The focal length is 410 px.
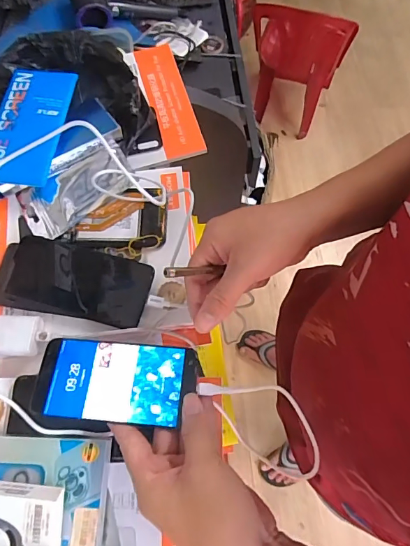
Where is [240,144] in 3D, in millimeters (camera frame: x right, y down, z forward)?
(68, -248, 752)

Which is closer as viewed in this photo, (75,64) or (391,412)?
(391,412)

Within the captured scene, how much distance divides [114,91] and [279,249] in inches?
14.14

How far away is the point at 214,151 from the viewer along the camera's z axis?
0.741 metres

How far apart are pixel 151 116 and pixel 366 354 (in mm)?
400

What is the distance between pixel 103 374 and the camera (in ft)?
1.293

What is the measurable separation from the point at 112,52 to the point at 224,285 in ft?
1.260

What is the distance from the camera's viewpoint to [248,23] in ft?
5.774

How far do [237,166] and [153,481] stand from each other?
62.8 centimetres

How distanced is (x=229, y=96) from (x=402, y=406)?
72.8 cm

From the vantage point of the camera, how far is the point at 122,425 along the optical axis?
1.223 ft

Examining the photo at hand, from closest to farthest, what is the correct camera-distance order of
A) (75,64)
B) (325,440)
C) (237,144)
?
(325,440)
(75,64)
(237,144)

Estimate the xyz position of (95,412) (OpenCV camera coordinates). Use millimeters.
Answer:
(-98, 122, 381)

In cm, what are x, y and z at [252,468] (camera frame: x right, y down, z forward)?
(14.9, 59.4, 132.7)

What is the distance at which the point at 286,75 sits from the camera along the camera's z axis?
57.34 inches

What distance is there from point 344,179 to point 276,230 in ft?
0.334

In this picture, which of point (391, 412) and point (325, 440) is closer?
point (391, 412)

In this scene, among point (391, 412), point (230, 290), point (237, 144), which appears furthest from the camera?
point (237, 144)

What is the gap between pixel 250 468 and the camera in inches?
52.25

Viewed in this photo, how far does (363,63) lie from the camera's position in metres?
1.826

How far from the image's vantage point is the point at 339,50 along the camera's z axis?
1.354 m

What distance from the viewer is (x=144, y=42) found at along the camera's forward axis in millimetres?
809
